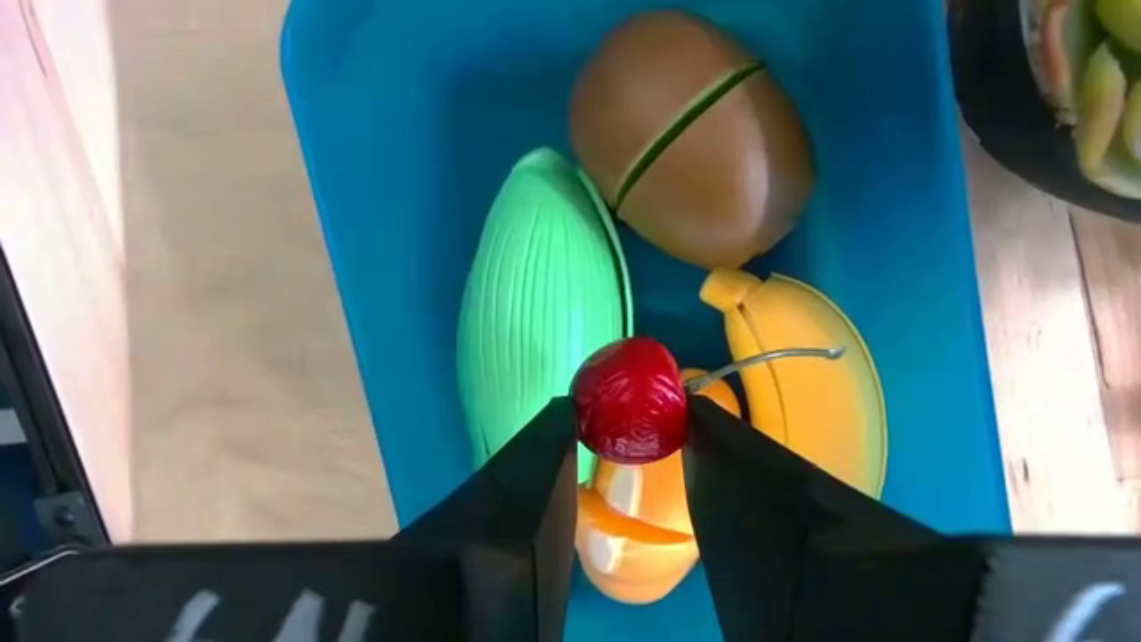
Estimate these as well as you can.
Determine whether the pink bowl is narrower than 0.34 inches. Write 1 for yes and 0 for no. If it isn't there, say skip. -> skip
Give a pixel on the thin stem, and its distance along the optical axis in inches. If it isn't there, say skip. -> (779,353), 5.8 inches
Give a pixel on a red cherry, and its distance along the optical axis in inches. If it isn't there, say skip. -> (628,402), 3.8 inches
